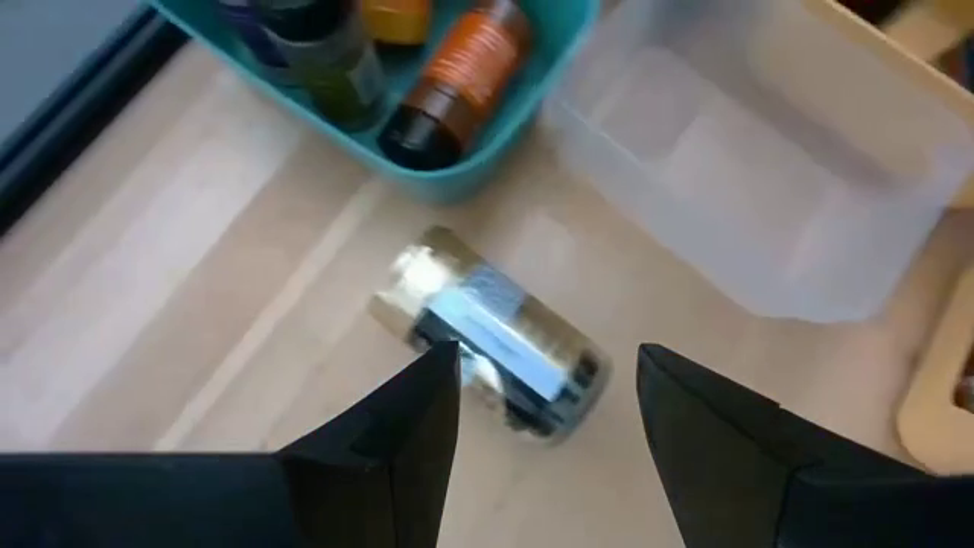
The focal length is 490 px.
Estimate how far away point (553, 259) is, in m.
0.29
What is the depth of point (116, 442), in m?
0.26
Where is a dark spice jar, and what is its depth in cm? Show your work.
Pixel: (431, 130)
Edges: (428, 64), (494, 108)
Apparent size = √((494 − 428)² + (108 − 64)²) = 79 px
Physical size ≈ 4.2 cm
Depth = focal length × physical size / apparent size = 490 × 4.2 / 79 = 26.1 cm
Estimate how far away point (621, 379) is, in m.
0.28
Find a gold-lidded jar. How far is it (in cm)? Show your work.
Pixel: (536, 366)
Edges: (395, 262), (587, 411)
Apparent size = √((587 − 395)² + (411 − 262)²) = 243 px
Physical size ≈ 11.1 cm
Depth = focal length × physical size / apparent size = 490 × 11.1 / 243 = 22.4 cm
